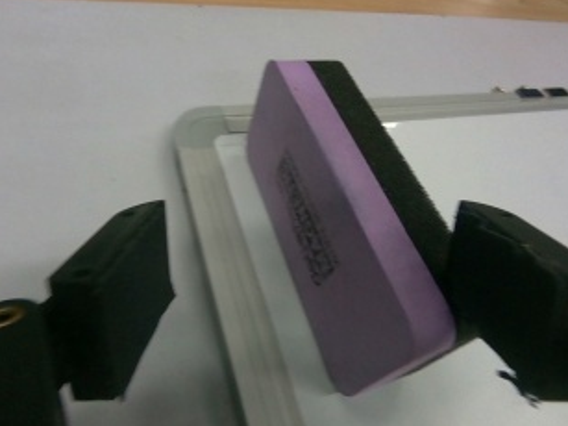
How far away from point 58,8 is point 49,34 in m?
0.026

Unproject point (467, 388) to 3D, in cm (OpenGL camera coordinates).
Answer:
(6.4, -6.1, -14.1)

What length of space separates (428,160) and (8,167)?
0.191m

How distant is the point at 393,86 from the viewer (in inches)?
9.87

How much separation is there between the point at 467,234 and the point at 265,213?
0.302 feet

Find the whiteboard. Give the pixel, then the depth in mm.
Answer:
(222,269), 142 mm

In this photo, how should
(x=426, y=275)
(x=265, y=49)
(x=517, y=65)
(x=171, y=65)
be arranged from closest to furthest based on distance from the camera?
(x=426, y=275) → (x=171, y=65) → (x=265, y=49) → (x=517, y=65)

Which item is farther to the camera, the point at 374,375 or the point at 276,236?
the point at 276,236

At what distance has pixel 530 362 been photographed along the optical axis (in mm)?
70

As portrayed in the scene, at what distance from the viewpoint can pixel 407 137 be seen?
211 millimetres

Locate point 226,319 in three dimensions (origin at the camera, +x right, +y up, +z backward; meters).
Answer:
(-0.019, -0.035, -0.132)

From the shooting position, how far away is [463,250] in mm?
84

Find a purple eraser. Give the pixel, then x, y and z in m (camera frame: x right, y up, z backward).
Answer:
(343,241), at (0.017, -0.008, -0.114)

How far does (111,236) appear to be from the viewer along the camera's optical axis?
79 mm

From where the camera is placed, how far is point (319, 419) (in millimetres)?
124

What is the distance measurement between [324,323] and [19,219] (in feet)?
0.390

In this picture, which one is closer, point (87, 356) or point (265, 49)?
point (87, 356)

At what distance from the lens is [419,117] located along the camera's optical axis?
22.3 centimetres

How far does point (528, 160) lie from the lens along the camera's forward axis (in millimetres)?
225
